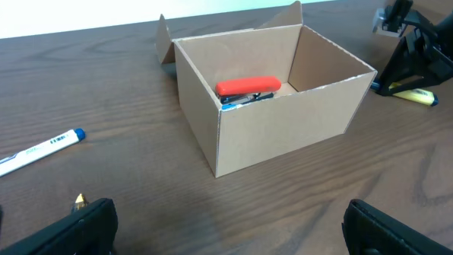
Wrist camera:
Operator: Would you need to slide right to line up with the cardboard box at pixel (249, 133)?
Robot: Yep
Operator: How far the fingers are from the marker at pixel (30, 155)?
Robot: 27.3 cm
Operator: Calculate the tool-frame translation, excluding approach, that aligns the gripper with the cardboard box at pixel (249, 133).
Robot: 2.1 cm to the right, then 4.1 cm down
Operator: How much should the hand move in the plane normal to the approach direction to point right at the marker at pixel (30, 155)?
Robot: 21.5 cm to the left, then 7.4 cm down
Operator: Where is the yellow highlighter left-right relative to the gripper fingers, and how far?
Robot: 30.9 cm to the right
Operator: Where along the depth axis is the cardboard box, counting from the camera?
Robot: 24.0 cm
